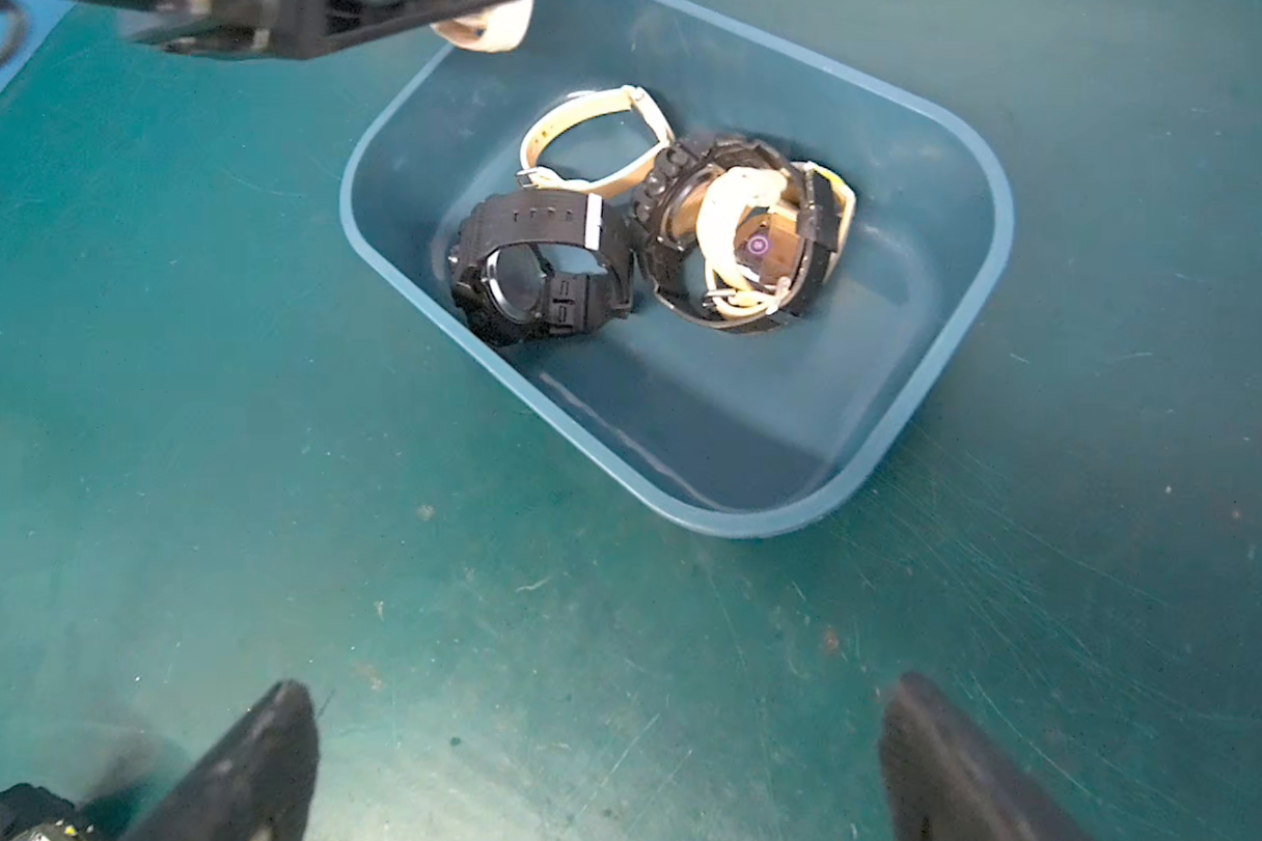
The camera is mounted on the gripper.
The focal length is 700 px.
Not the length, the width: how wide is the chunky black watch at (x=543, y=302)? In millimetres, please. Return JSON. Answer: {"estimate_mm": 78}
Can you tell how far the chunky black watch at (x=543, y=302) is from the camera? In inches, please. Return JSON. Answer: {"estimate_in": 12.0}
